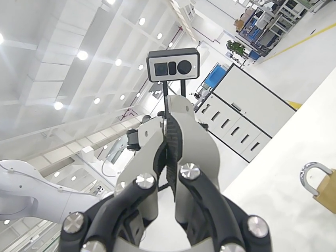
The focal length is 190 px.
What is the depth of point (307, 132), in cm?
38.3
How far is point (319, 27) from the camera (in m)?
3.221
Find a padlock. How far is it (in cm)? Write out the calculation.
Pixel: (332, 188)
Opposite edges: (314, 199), (335, 169)
Span in the image = √((335 − 314)² + (199 − 169)²) = 37 px
Actual span ≈ 4.4 cm
Depth = focal length × actual span ÷ span in the image = 190 × 4.4 ÷ 37 = 22.6 cm
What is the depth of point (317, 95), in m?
0.440
